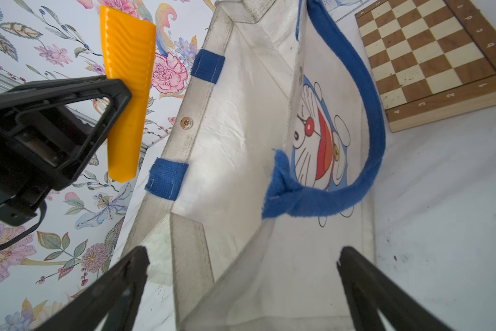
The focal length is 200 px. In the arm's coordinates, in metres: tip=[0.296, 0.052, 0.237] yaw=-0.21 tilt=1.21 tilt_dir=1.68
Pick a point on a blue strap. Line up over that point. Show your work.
Blue strap: at (208, 62)
Where the gripper would land: (363, 286)
Error right in the image ≈ -0.064 m
Error up in the image ≈ 0.220 m
Image right, in the arm's axes = (cos(yaw), sin(yaw)) = (cos(-0.21), sin(-0.21)) = (0.978, -0.208)
Image up, in the arm's axes = (-sin(yaw), cos(yaw)) = (0.208, 0.978)
Move = error right × image right + error up × image up = -0.064 × (0.978, -0.208) + 0.220 × (0.208, 0.978) = (-0.017, 0.228) m
Goal = tip + move = (0.296, 0.052) + (-0.017, 0.228) = (0.279, 0.280) m
Length of the move = √((-0.017)² + 0.228²) = 0.229 m
Already lined up (within 0.02 m)? 0.229 ≥ 0.02, so no
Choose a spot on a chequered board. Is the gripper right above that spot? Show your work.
Chequered board: at (426, 57)
Where the gripper would land: (363, 286)
Error right in the image ≈ 0.161 m
Error up in the image ≈ 0.233 m
Image right, in the arm's axes = (cos(yaw), sin(yaw)) = (cos(-0.21), sin(-0.21)) = (0.978, -0.208)
Image up, in the arm's axes = (-sin(yaw), cos(yaw)) = (0.208, 0.978)
Move = error right × image right + error up × image up = 0.161 × (0.978, -0.208) + 0.233 × (0.208, 0.978) = (0.206, 0.194) m
Goal = tip + move = (0.296, 0.052) + (0.206, 0.194) = (0.502, 0.246) m
Length of the move = √(0.206² + 0.194²) = 0.283 m
Lined up (within 0.02 m)? 0.283 ≥ 0.02, so no
